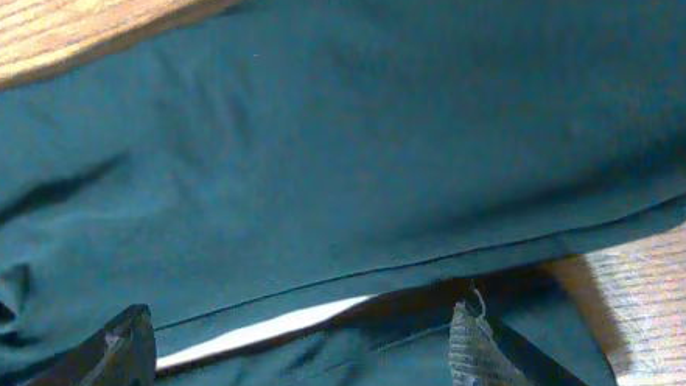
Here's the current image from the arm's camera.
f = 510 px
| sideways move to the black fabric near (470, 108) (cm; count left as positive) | -6.2 |
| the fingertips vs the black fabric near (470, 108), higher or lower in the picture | lower |
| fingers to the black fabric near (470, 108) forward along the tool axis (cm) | 10.3 |
